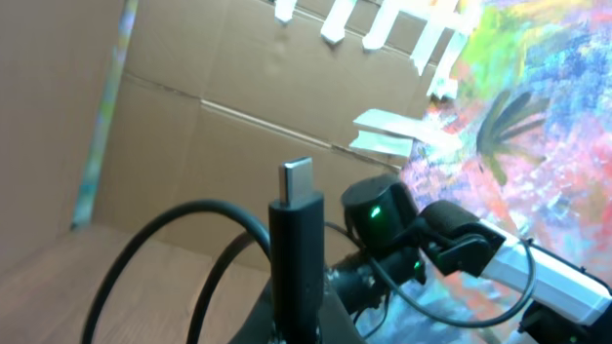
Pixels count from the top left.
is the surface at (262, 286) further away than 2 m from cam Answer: No
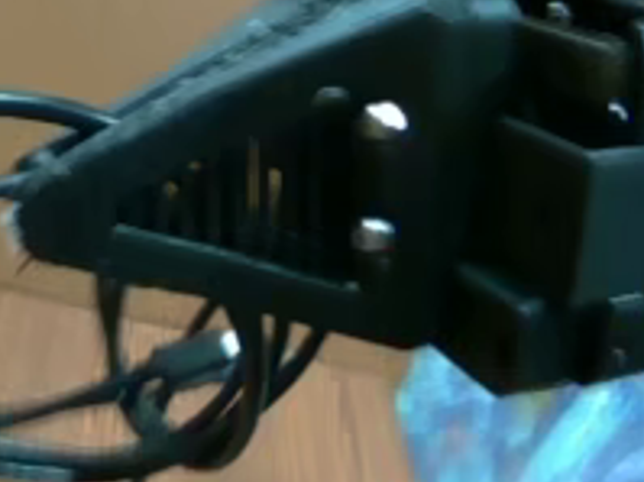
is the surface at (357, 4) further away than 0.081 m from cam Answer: Yes
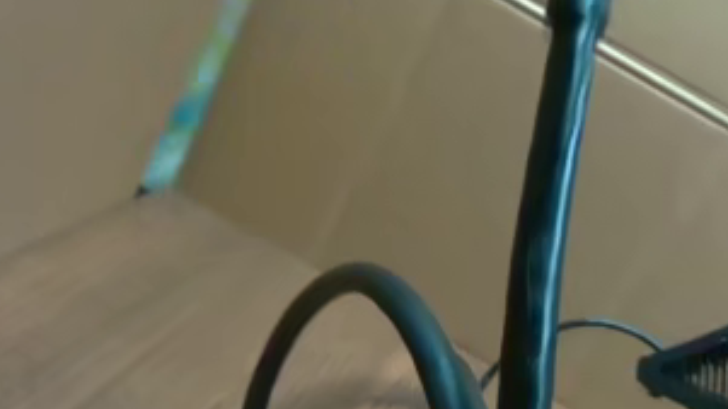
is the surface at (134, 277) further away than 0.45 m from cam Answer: Yes
